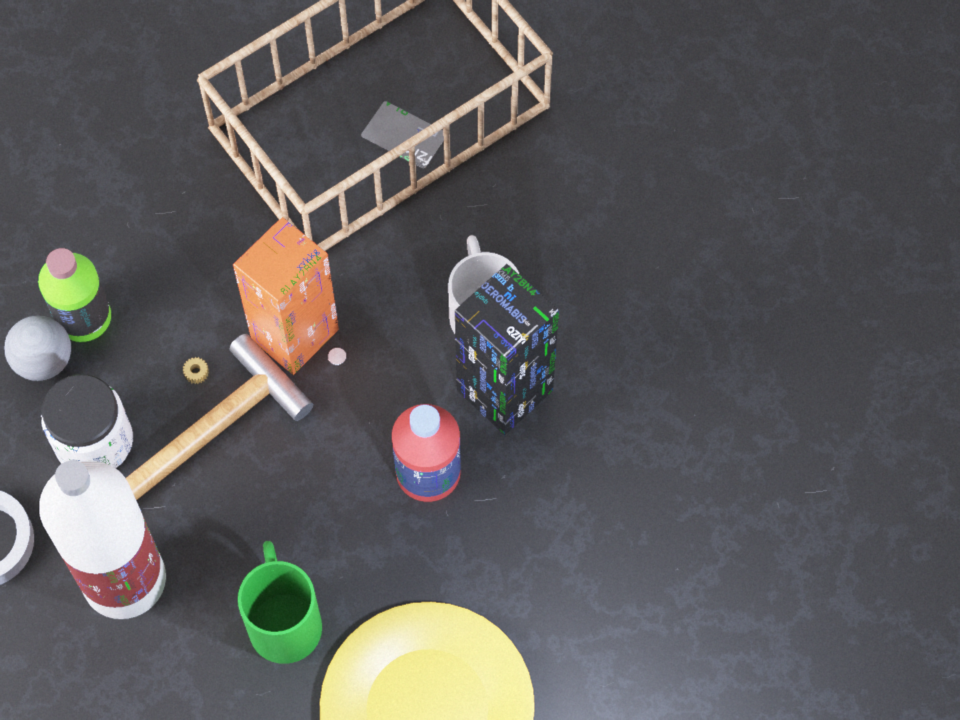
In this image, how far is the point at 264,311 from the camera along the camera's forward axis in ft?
7.303

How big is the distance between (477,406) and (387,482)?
0.419 feet

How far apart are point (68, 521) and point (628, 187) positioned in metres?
0.783

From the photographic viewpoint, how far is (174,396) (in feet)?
7.633

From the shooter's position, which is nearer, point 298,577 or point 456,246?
point 298,577

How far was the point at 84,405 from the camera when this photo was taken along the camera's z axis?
222.0 centimetres

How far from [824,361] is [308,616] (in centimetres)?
64.2

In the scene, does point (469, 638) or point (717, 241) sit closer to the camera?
point (469, 638)

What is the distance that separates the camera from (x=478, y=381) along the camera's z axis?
7.357 ft

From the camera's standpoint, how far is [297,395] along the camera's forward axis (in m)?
2.299

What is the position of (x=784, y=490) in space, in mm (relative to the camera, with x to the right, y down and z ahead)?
(325, 139, 2282)

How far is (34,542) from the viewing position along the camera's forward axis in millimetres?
2261

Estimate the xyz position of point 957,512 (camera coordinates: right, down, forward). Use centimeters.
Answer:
(50.7, 16.2, 227.2)

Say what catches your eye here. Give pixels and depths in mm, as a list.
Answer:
- hammer (225, 413): 2292 mm
- box (505, 348): 2118 mm

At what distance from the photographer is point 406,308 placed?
2.368 metres

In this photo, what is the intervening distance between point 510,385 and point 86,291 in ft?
1.525

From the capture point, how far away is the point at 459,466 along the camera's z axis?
2.257 meters
